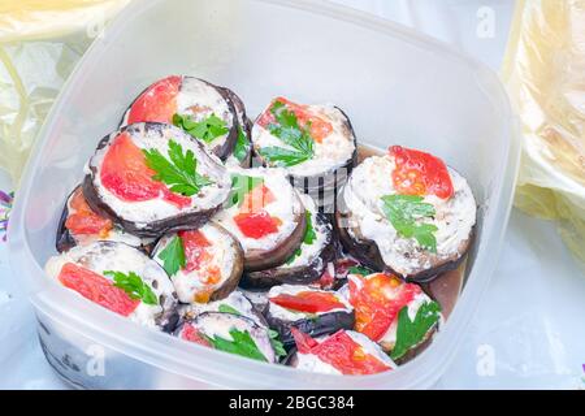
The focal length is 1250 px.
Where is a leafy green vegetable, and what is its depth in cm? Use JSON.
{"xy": [177, 169], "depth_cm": 62.7}
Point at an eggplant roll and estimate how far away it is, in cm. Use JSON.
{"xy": [155, 180], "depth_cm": 62.3}
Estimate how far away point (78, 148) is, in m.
0.667
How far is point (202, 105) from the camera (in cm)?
68.6
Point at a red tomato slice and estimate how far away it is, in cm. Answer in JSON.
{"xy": [341, 354], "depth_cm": 60.0}
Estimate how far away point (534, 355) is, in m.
0.679
